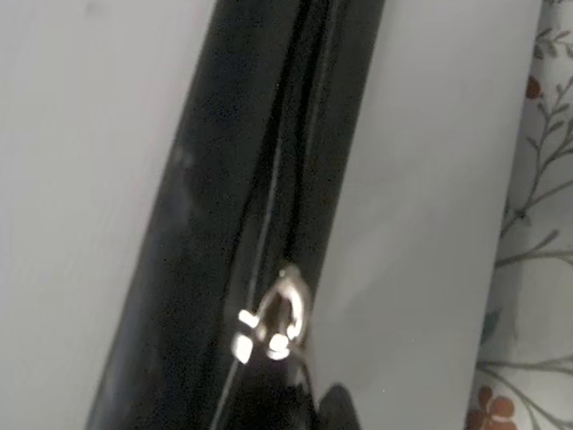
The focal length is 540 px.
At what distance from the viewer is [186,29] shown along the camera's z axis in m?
0.074

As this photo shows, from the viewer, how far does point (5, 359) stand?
73 mm

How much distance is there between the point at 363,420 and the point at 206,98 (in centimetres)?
7.8

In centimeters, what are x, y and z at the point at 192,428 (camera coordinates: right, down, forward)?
(-1.3, 2.8, 8.5)

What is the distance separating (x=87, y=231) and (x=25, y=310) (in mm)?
11

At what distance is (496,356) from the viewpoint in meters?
0.168

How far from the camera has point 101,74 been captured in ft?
0.229

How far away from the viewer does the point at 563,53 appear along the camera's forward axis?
0.161 metres

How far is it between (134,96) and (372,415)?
0.085m

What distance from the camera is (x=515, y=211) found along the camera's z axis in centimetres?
16.9

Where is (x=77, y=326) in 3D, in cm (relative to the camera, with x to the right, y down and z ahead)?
(-2.8, 1.3, 7.7)

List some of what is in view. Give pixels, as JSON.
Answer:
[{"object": "silver zipper slider", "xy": [279, 313]}]

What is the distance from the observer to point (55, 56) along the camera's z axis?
66 mm

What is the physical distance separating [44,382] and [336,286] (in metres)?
0.053

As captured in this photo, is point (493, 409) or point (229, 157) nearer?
point (229, 157)

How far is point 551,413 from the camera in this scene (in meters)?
0.154
